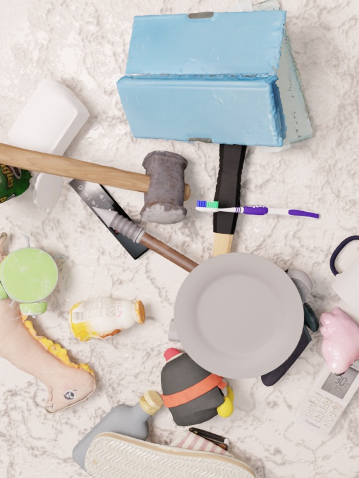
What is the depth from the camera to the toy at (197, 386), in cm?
90.6
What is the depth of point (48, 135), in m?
0.806
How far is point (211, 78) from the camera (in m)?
0.752
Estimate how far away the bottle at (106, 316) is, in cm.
90.7
